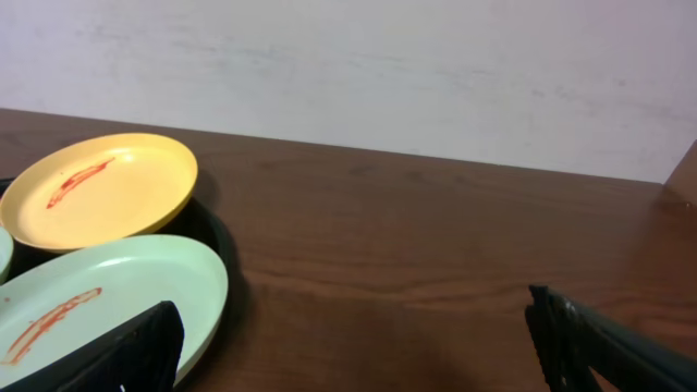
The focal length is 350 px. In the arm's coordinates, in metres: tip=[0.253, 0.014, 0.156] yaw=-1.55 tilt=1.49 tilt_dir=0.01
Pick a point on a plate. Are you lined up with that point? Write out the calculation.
Plate: pixel (83, 293)
Where the gripper would land if it went straight down: below the picture
Offset right in the picture ≈ -0.196 m
Offset up in the picture ≈ 0.139 m
Picture right, in the arm's axes = (cos(yaw), sin(yaw)) = (cos(-1.55), sin(-1.55)) = (0.021, -1.000)
Picture up, in the arm's axes = (-sin(yaw), cos(yaw)) = (1.000, 0.021)
Move = offset right × picture right + offset up × picture up = -0.196 × (0.021, -1.000) + 0.139 × (1.000, 0.021) = (0.135, 0.199) m
New position = tip + move = (0.253, 0.014) + (0.135, 0.199) = (0.388, 0.213) m
Length of the move = √(0.135² + 0.199²) = 0.240 m
Lined up (within 0.02 m)? 0.240 ≥ 0.02, so no
